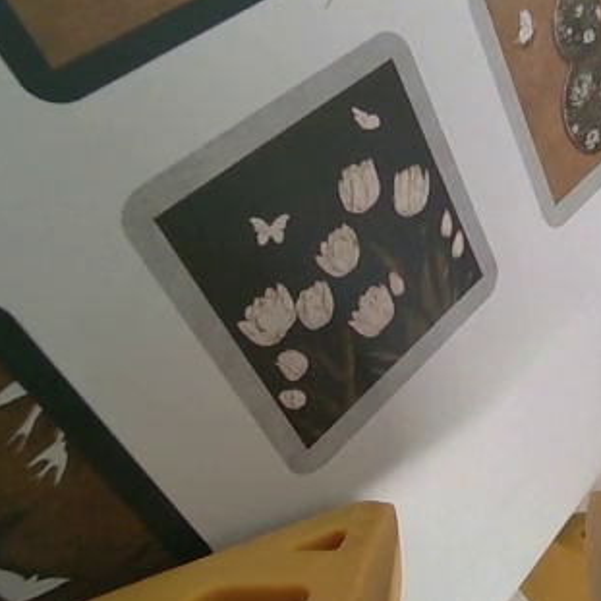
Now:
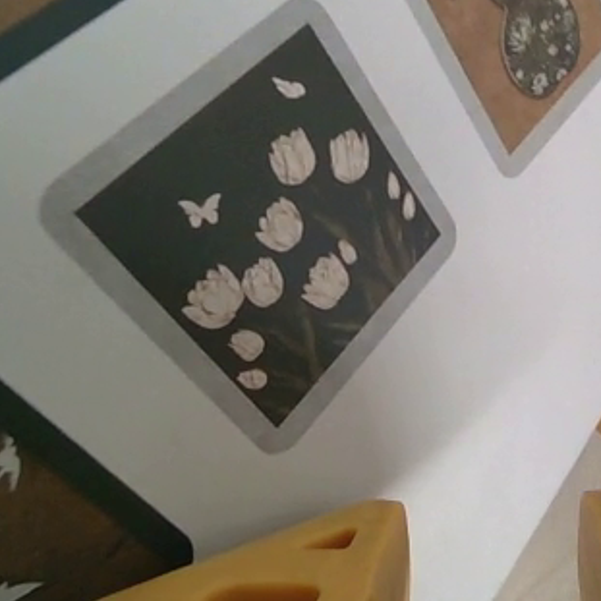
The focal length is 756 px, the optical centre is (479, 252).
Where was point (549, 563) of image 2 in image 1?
out of view
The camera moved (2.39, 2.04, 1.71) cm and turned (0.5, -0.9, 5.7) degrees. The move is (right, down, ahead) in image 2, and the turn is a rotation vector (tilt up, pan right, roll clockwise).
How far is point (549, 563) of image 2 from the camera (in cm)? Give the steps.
Same point in image 1: out of view, so can't triangulate
Estimated depth ≈ 26.0 cm
